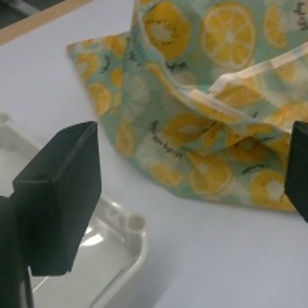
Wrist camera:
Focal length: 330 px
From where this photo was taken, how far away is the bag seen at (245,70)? approx. 0.227 m
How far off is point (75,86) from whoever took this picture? approx. 0.391 m
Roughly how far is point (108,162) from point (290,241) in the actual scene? approx. 0.180 m
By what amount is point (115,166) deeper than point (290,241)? approx. 0.048 m
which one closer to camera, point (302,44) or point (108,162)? point (302,44)
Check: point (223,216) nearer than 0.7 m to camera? yes
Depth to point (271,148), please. approx. 0.282 m
